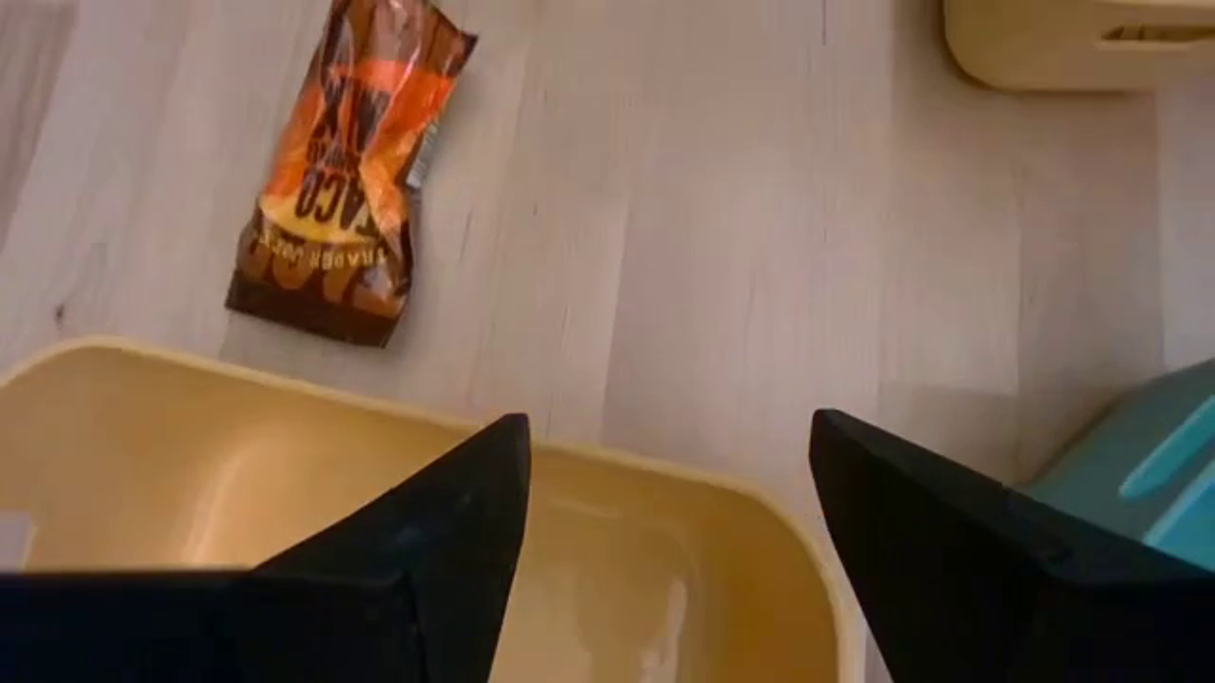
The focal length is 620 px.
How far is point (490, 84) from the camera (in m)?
0.240
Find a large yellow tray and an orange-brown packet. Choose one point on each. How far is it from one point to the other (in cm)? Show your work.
Large yellow tray: pixel (183, 461), depth ≈ 19.7 cm
Orange-brown packet: pixel (323, 276), depth ≈ 21.0 cm
Difference across the image ≈ 7.3 cm
Depth difference = 21.0 − 19.7 = 1.3 cm
Total distance = √(difference across the image² + depth difference²) = √(7.3² + 1.3²) = 7.4 cm
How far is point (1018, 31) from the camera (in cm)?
19.6
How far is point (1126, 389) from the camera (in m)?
0.210
